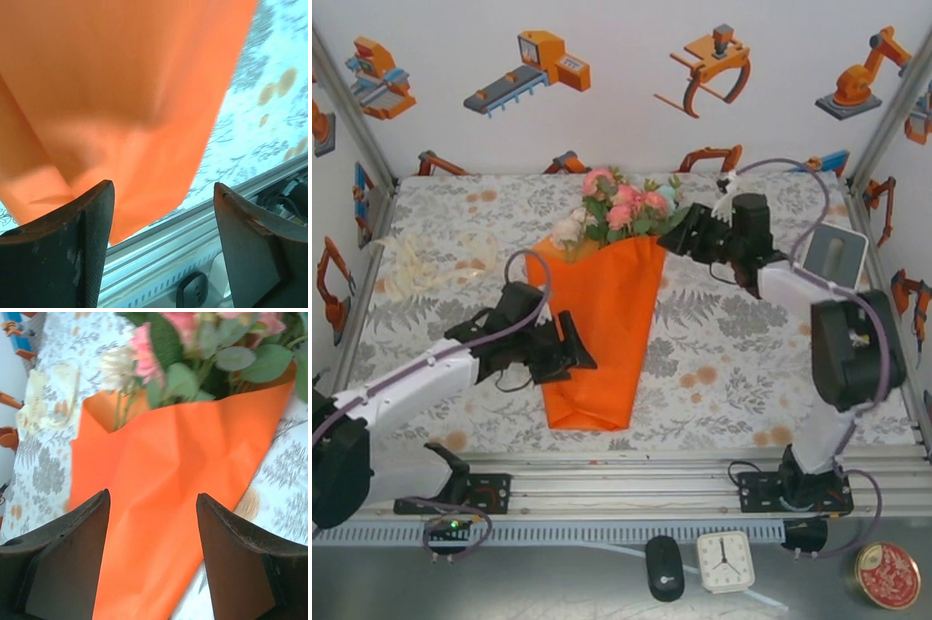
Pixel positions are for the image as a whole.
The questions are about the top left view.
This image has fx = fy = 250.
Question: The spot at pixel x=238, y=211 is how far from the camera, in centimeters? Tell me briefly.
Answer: The camera sees the spot at pixel x=238, y=211 at a depth of 9.5 centimeters.

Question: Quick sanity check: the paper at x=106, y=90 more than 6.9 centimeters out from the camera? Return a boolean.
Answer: true

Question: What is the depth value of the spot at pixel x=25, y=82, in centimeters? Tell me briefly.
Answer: The camera sees the spot at pixel x=25, y=82 at a depth of 14.0 centimeters.

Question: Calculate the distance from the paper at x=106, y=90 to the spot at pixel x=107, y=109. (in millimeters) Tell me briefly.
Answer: As the crow flies, the paper at x=106, y=90 to the spot at pixel x=107, y=109 is 13 millimeters.

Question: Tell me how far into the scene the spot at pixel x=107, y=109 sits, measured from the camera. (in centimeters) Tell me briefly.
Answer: Seen from the camera, the spot at pixel x=107, y=109 lies at a depth of 17.4 centimeters.

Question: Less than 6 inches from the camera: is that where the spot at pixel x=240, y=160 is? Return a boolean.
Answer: false

